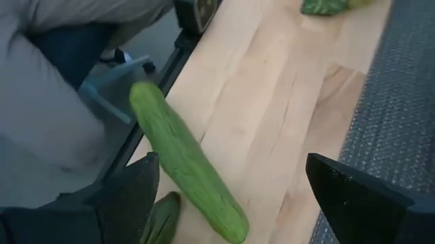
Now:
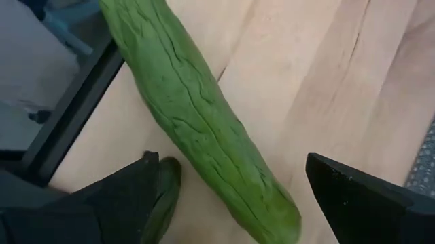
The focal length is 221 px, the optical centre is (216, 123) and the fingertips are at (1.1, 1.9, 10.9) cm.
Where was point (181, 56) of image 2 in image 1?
[175, 134]
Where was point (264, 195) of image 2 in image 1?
[223, 208]
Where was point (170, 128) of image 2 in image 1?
[172, 174]
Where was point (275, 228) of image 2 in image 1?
[229, 225]
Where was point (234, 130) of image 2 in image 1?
[206, 172]
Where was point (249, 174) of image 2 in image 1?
[215, 196]
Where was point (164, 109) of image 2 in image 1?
[168, 164]
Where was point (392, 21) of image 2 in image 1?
[308, 96]
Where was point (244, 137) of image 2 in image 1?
[212, 176]
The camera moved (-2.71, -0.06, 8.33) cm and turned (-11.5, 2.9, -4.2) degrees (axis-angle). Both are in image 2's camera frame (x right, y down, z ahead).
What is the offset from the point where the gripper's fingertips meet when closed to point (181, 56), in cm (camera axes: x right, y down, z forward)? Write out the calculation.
In image 1: (175, 134)
Lens distortion: small
Without the rotation = (175, 134) rotated by (11.5, -2.9, 4.2) degrees = (164, 86)
Shift in y = 86 − 56 = 30 px
Pixels from centre = 86 − 123 = -37 px
Depth = (focal length × move down − pixels from centre × move ahead) / shift = (221 × (-0.06) − (-37) × 8.33) / 30 = (-13.26 − (-308.21)) / 30 = 294.95 / 30 = 9.8 cm
Right of the camera = (x − centre x) × depth / focal length = (181 − 216) × 9.8 / 221 = -1.6 cm
Down from the camera = (y − centre y) × depth / focal length = (56 − 123) × 9.8 / 221 = -3.0 cm
Offset = (right, down, depth) − fingertips = (-1.6, -3.0, 9.8) − (1.1, 1.9, 10.9) = (-2.7, -4.9, -1.1) cm
Between the fingers? no
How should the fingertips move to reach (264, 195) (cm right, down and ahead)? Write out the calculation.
In image 1: (223, 208)
Lens distortion: small
Without the rotation = (223, 208) rotated by (11.5, -2.9, 4.2) degrees = (207, 160)
Shift in x = 207 − 264 = -57 px
Pixels from centre = 207 − 216 = -9 px
Depth = (focal length × move right − pixels from centre × move ahead) / shift = (221 × (-2.71) − (-9) × 8.33) / (-57) = (-598.91 − (-74.97)) / (-57) = -523.94 / (-57) = 9.2 cm
Right of the camera = (x − centre x) × depth / focal length = (264 − 216) × 9.2 / 221 = 2.0 cm
Down from the camera = (y − centre y) × depth / focal length = (195 − 123) × 9.2 / 221 = 3.0 cm
Offset = (right, down, depth) − fingertips = (2.0, 3.0, 9.2) − (1.1, 1.9, 10.9) = (0.9, 1.1, -1.7) cm
Between the fingers? yes
